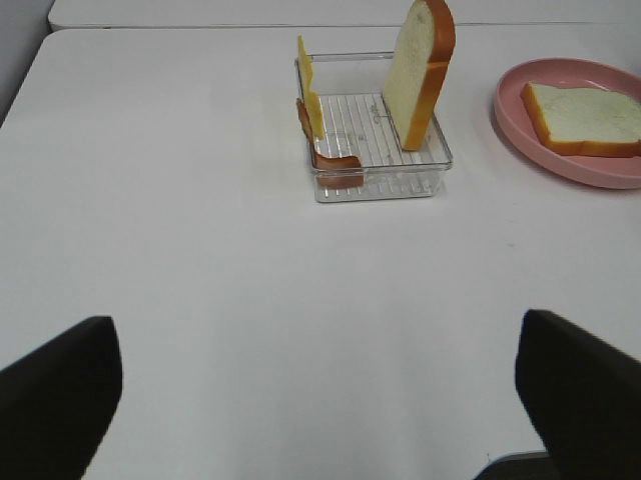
Question: to reach the slice at 426,40 do the jaws go right?
Answer: Yes.

Question: Along the gripper's pointing direction, would the slice at 426,40 lie beyond a 25 centimeters advance?
Answer: Yes.

Question: Point the gripper at the slice at 426,40: going by the camera picture, up or down?
Answer: Move up in the image.

